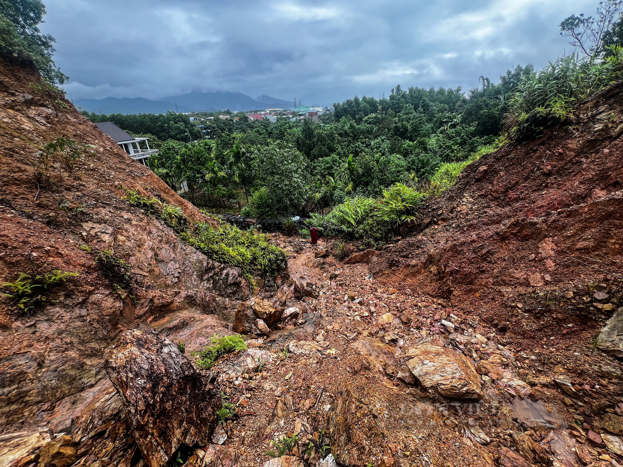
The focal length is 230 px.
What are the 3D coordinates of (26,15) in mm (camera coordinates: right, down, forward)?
(-14120, -10828, 11648)

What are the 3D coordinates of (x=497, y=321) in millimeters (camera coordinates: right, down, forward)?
(3202, 1509, 4039)

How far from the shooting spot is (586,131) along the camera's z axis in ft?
15.7

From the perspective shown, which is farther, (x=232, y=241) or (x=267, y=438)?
(x=232, y=241)

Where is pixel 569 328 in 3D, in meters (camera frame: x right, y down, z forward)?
(3.64, 1.34, 3.30)

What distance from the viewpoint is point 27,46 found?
5961 millimetres

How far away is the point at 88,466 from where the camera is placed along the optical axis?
193cm

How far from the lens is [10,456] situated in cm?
171

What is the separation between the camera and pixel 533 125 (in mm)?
5559

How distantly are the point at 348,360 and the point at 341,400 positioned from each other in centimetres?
76

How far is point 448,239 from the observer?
5945 mm

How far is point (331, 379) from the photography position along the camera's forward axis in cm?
341

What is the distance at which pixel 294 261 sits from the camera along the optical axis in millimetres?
9930

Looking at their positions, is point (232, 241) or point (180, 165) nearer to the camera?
point (232, 241)

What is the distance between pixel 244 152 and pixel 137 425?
19.9m

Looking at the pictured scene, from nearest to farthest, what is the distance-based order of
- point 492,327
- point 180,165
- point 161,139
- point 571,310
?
point 571,310 → point 492,327 → point 180,165 → point 161,139

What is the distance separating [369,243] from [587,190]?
5210 mm

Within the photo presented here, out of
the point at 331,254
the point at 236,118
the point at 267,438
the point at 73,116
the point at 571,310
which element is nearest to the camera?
the point at 267,438

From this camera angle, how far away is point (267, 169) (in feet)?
44.1

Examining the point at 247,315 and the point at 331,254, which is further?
the point at 331,254

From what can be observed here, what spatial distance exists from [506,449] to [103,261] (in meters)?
5.95

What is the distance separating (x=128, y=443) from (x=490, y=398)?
13.3ft

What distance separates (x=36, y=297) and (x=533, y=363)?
6561 mm
